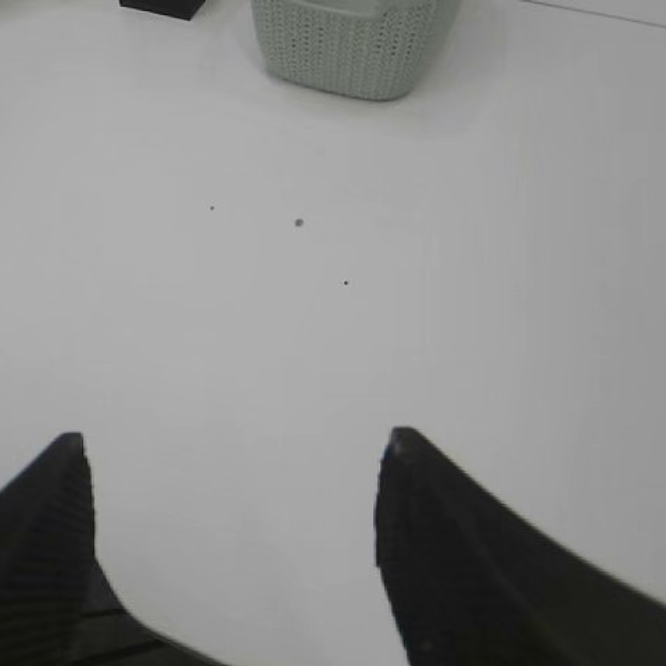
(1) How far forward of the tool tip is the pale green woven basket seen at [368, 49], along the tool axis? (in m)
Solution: About 0.417m, forward only.
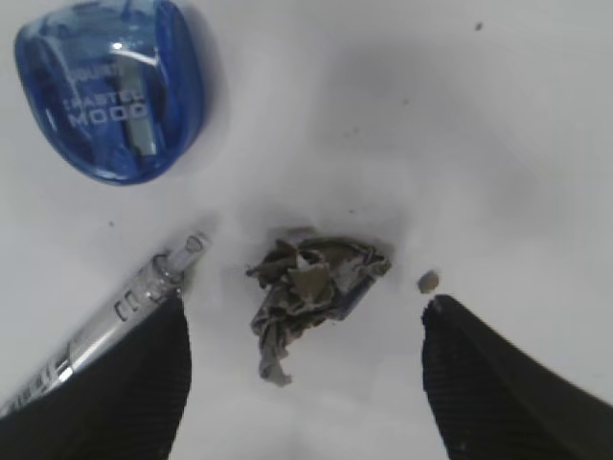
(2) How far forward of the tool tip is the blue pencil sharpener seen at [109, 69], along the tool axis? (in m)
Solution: About 0.006m, forward only.
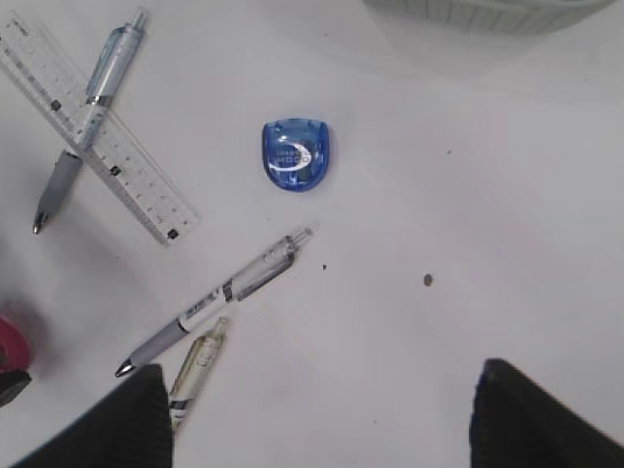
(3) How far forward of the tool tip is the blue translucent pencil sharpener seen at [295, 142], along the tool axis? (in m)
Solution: About 0.213m, forward only.
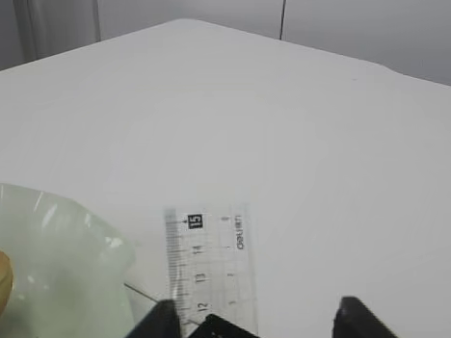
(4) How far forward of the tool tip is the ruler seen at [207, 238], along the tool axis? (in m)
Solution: About 0.039m, forward only.
